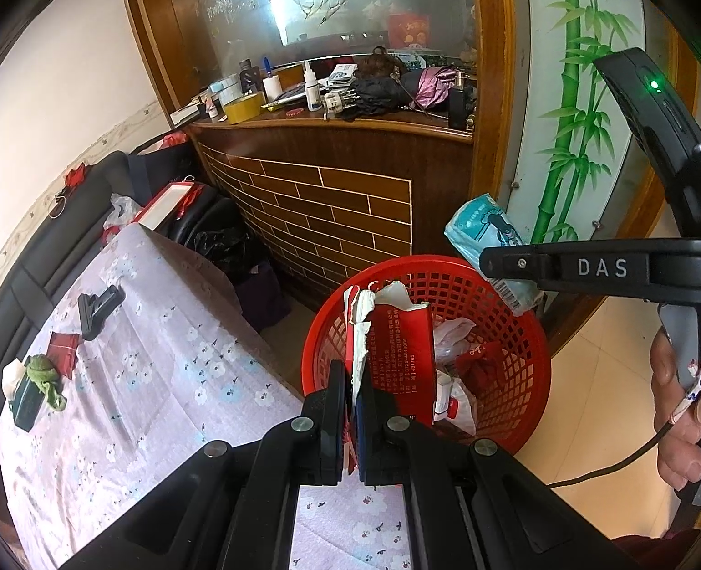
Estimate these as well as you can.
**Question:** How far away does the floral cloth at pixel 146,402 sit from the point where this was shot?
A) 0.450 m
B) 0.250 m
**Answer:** B

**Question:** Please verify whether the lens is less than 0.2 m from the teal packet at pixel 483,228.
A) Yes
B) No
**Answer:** A

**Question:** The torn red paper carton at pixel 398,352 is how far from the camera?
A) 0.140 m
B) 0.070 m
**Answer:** A

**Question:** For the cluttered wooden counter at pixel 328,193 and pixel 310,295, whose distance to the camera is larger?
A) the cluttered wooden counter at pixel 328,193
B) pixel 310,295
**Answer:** B

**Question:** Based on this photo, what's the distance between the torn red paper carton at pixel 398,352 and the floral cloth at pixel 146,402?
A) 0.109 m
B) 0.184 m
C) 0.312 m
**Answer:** C

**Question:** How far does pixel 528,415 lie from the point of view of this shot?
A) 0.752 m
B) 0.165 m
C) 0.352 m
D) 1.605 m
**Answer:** B

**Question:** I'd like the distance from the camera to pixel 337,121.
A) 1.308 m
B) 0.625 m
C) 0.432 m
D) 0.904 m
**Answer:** C

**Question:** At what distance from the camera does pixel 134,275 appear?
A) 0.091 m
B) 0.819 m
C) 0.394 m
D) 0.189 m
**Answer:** C

